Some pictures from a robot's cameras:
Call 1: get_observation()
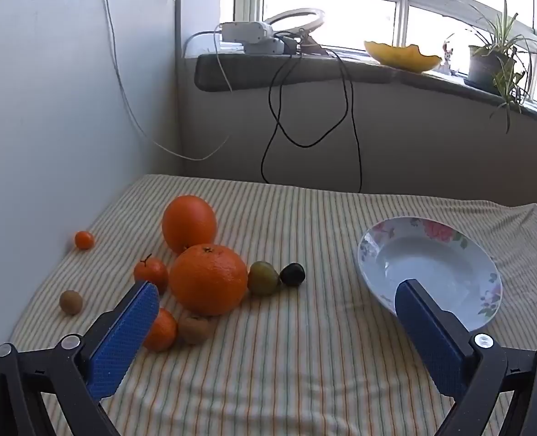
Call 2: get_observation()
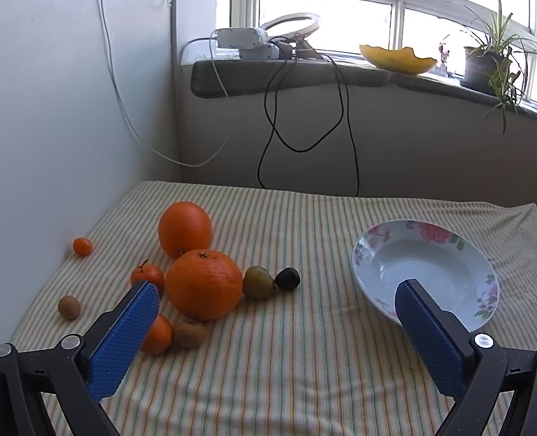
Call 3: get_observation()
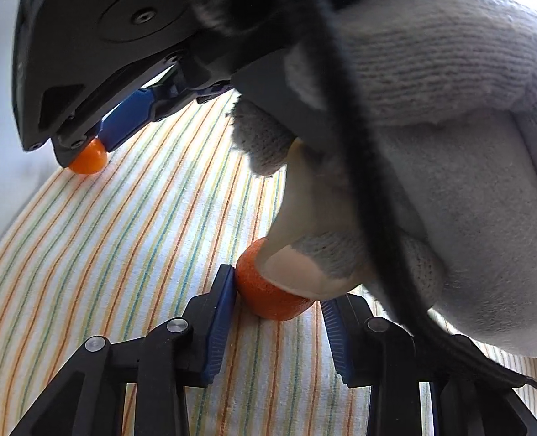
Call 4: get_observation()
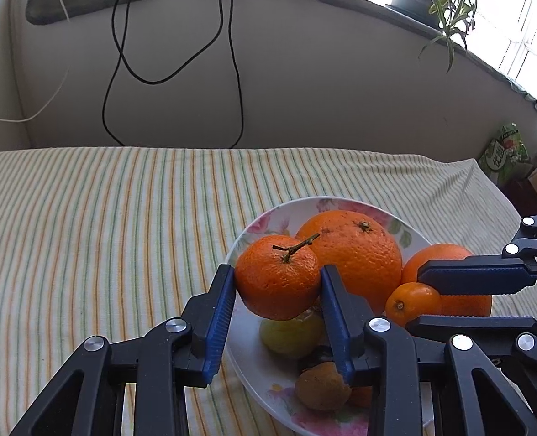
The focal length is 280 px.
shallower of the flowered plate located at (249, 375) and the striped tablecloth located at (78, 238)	the flowered plate
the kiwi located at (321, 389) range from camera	11.3 centimetres
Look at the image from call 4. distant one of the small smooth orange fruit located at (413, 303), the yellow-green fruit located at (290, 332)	the yellow-green fruit
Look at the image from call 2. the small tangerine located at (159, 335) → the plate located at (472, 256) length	35.1 centimetres
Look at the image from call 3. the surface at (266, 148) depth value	6.1 centimetres
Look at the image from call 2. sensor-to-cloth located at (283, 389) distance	19.7 centimetres
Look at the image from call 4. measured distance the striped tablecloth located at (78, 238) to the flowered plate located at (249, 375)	15.9 centimetres
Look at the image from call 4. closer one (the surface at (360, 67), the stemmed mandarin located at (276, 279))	the stemmed mandarin located at (276, 279)
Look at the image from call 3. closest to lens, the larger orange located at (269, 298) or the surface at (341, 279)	the surface at (341, 279)
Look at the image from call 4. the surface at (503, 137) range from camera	60.7 centimetres
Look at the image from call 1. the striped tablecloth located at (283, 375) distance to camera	20.3 centimetres
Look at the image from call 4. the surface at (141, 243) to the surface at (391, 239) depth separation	3.3 centimetres
